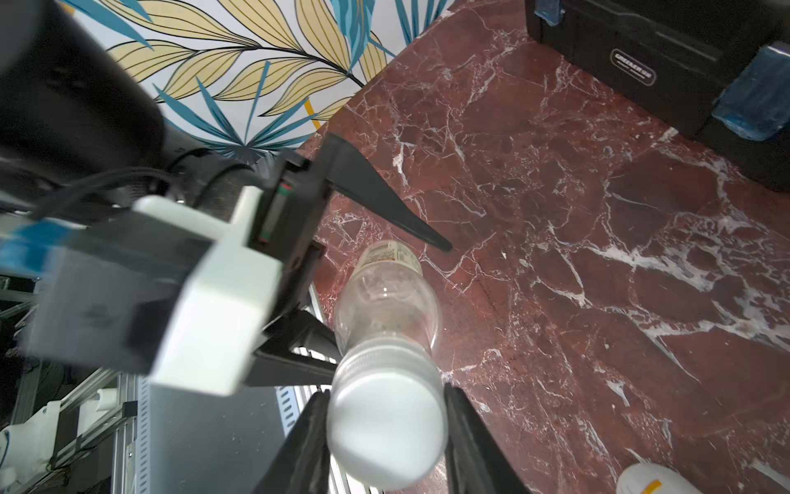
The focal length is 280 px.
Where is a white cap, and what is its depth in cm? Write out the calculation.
Location: (388, 414)
Edge pixels: (328, 413), (446, 413)
Apparent size = 446 - 328 = 118 px
Physical size ~ 3.6 cm
Distance from the camera = focal length * physical size / apparent size = 280 * 3.6 / 118 = 8.5 cm
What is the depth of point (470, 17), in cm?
54.6
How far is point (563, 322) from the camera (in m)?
0.34
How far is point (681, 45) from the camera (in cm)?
26.5
